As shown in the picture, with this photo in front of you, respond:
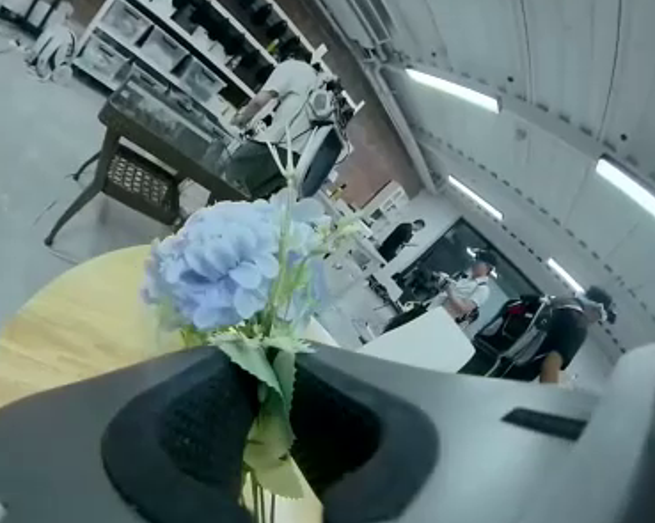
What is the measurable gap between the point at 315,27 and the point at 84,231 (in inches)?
142.52

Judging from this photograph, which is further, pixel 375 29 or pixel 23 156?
pixel 375 29

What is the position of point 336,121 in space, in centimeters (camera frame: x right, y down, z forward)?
(7.6, -75.7, 136.2)

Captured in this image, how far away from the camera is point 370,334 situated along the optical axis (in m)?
3.449

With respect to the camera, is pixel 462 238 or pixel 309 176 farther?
pixel 462 238

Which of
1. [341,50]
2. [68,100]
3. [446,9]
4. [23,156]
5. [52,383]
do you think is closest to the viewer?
[52,383]

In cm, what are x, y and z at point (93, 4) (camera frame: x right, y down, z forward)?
(-216.0, -248.9, 119.1)

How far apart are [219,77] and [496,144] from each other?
11.937 ft

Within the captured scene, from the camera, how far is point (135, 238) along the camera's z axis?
118.8 cm

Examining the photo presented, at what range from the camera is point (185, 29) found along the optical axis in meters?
1.685

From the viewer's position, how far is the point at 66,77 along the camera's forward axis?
46.85 inches

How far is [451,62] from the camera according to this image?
2561mm

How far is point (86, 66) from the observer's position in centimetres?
138.2

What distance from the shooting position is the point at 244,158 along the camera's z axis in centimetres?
141.9

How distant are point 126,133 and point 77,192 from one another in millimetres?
769

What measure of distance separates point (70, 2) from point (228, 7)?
66.91 inches

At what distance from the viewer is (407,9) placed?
7.146 feet
